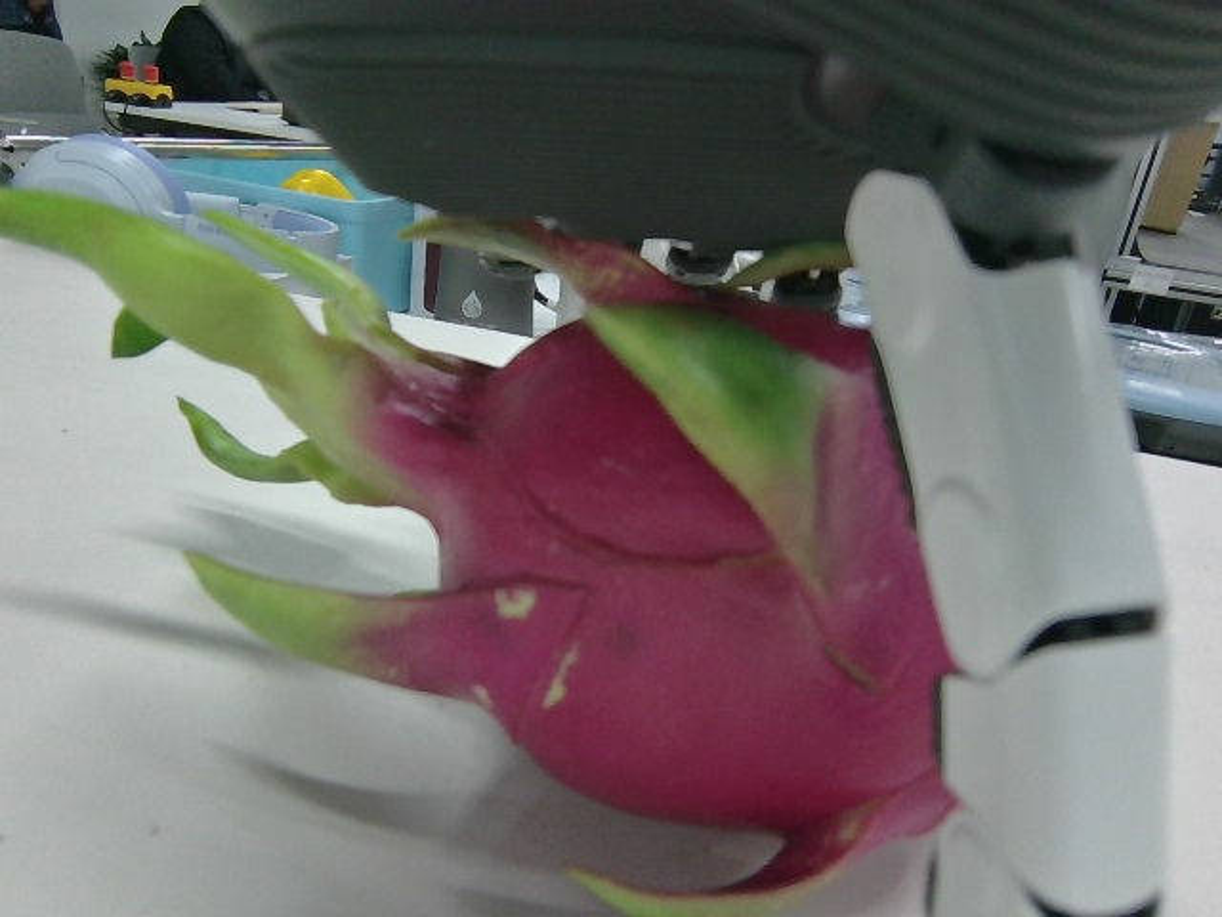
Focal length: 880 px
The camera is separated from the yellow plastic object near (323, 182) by eighty-one centimetres.
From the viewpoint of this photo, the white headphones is fifty-one centimetres away.
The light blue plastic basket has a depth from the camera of sixty-eight centimetres.
